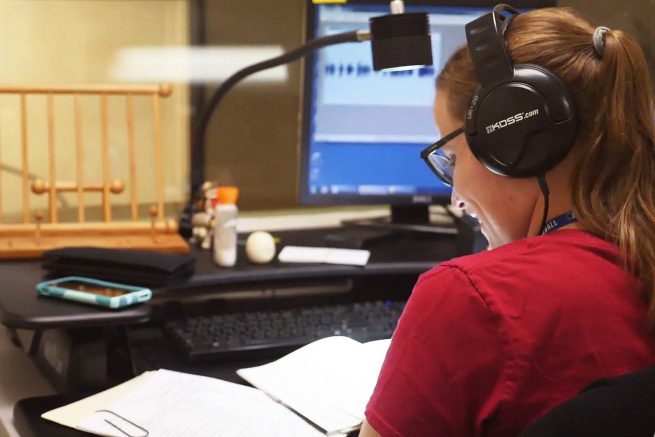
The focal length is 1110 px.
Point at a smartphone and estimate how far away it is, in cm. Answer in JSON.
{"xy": [94, 292], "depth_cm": 140.4}
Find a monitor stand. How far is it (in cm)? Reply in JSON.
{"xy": [411, 225], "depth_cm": 184.7}
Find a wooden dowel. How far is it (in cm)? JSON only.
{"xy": [51, 160], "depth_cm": 165.7}
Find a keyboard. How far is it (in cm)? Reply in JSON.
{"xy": [281, 328], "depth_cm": 146.9}
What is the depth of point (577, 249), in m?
1.100
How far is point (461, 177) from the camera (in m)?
1.220
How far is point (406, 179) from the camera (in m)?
1.804
